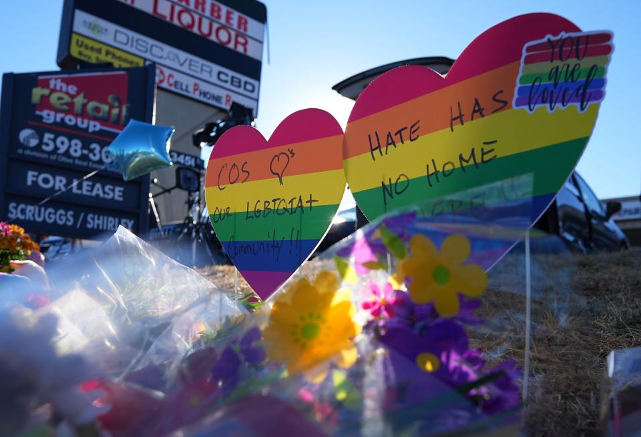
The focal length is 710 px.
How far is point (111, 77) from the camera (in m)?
4.41
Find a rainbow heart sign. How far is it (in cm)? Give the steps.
Location: (479, 123)
Opposite edges: (349, 184), (607, 61)
Apparent size = √((607 - 349)² + (184 - 61)²) = 286 px
Actual size ≈ 69.1 cm
Depth = focal length × actual size / apparent size = 710 × 69.1 / 286 = 171.5 cm
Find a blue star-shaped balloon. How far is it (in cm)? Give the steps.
Location: (140, 149)
Opposite edges: (105, 167), (175, 129)
Apparent size = √((175 - 105)² + (167 - 129)²) = 80 px
Actual size ≈ 45.2 cm
Depth = focal length × actual size / apparent size = 710 × 45.2 / 80 = 401.2 cm
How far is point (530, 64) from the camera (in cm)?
168.6
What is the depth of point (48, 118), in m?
4.15
